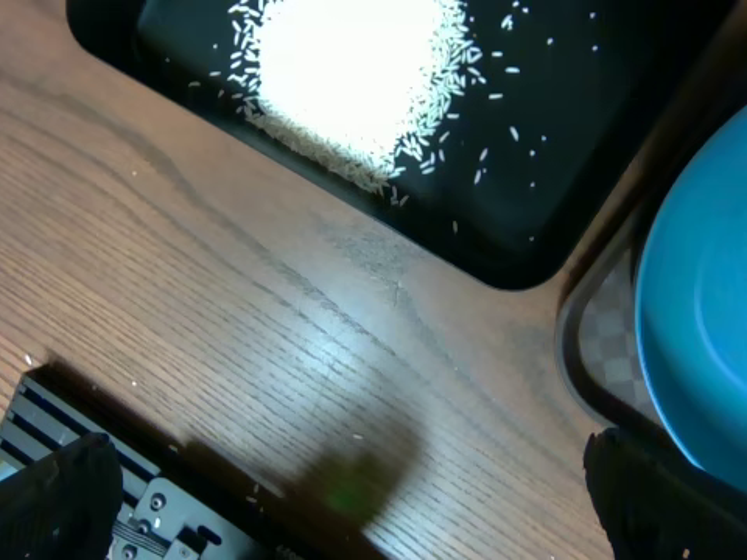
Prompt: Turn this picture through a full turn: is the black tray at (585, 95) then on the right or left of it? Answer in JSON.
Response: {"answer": "right"}

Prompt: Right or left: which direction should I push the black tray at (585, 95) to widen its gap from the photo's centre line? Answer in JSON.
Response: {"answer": "right"}

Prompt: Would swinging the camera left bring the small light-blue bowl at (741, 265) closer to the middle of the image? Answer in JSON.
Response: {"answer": "no"}

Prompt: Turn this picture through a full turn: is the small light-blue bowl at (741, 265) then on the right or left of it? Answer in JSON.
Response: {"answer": "right"}

